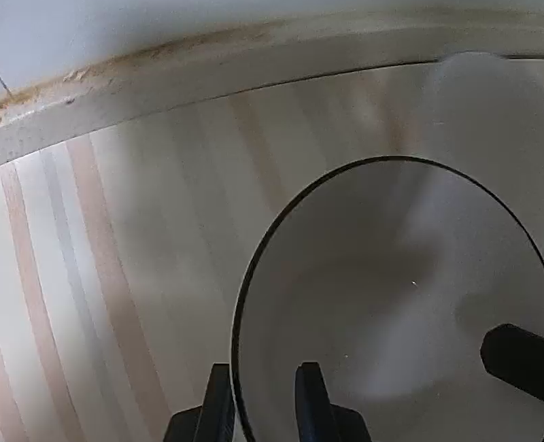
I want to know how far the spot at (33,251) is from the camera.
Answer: It's about 19.5 cm away.
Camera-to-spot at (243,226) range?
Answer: Around 21.6 cm.
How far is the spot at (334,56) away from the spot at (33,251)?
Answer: roughly 21.3 cm
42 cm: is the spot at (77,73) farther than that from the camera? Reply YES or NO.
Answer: NO
